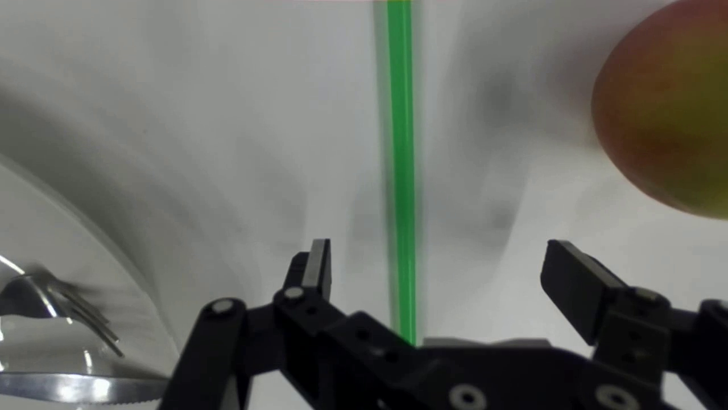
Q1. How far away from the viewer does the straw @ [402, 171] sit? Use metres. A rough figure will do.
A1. 0.16

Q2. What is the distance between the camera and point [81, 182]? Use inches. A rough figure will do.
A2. 6

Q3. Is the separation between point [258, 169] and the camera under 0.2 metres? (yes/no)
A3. yes

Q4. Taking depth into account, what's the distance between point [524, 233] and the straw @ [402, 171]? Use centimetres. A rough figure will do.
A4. 6

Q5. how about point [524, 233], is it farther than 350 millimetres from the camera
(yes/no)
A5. no

